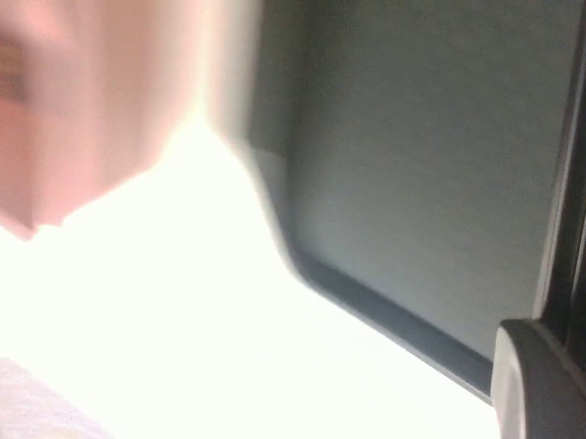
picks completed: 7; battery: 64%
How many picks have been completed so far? 7 picks
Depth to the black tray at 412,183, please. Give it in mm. about 293 mm
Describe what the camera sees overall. A dark grey, tray-like object with a raised rim fills much of the right side, next to a very bright, washed-out white area. A blurry pinkish shape is at the upper left, and part of a dark gripper shows at the lower right edge. The view is close up and blurred in places.
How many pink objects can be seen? There is one blurry pinkish object in view.
